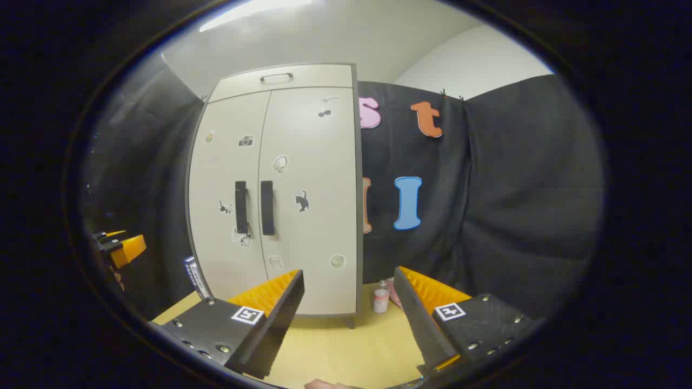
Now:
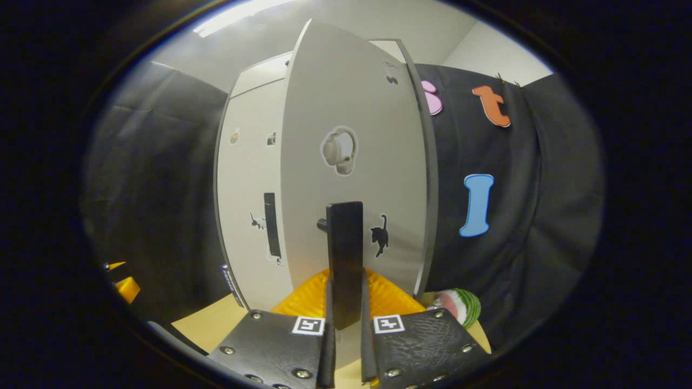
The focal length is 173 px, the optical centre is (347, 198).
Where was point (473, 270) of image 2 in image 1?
[412, 257]
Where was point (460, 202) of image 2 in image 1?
[392, 200]
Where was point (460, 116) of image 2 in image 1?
[396, 128]
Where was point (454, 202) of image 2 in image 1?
[387, 200]
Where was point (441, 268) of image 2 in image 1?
[382, 259]
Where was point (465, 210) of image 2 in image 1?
[397, 207]
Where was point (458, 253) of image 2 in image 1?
[396, 244]
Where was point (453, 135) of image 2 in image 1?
[387, 146]
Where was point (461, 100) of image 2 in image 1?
[399, 114]
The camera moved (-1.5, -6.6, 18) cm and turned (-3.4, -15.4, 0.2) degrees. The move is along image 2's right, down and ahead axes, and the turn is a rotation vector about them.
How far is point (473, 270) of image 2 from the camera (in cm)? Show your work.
In image 1: (412, 257)
Lens distortion: too large to triangulate
Depth by eye ≈ 63.4 cm
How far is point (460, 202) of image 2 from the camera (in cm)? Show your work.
In image 1: (392, 200)
Lens distortion: too large to triangulate
Depth by eye ≈ 62.6 cm
